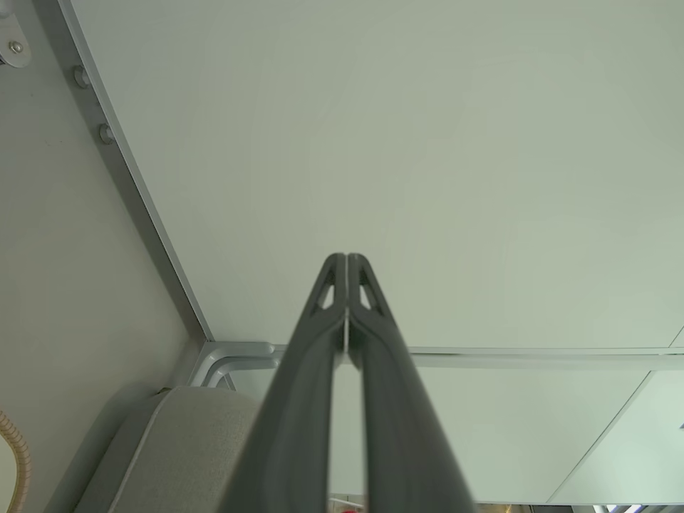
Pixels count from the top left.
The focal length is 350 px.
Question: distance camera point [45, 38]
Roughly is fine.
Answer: 50 centimetres.

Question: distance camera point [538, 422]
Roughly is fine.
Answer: 101 centimetres.

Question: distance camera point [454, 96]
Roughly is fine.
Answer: 50 centimetres.

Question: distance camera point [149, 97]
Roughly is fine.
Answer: 53 centimetres.

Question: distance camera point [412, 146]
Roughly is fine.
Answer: 55 centimetres.

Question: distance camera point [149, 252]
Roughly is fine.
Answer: 77 centimetres.

